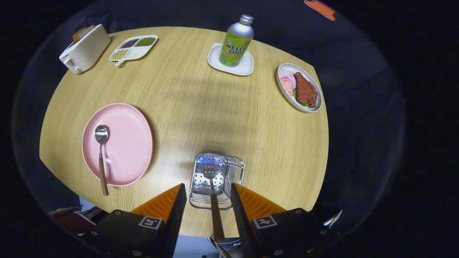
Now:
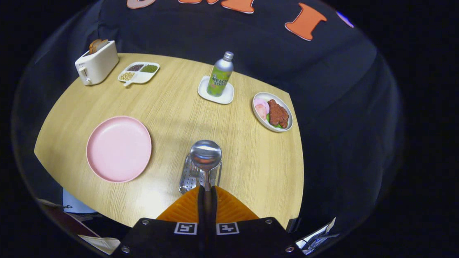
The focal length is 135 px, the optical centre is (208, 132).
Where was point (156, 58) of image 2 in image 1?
[153, 30]
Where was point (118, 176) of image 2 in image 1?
[120, 176]
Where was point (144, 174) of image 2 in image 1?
[149, 172]
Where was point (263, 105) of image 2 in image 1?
[288, 79]
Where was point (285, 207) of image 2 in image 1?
[304, 200]
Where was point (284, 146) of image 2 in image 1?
[311, 130]
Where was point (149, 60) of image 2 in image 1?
[145, 33]
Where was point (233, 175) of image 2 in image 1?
[255, 165]
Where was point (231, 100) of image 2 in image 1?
[251, 71]
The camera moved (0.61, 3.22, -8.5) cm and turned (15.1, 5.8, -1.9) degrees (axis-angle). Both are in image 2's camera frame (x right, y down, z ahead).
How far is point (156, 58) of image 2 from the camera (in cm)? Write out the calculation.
In image 1: (153, 30)
Lens distortion: too large to triangulate
Depth ≈ 52.2 cm
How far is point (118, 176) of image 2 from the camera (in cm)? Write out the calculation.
In image 1: (120, 176)
Lens distortion: too large to triangulate
Depth ≈ 26.4 cm
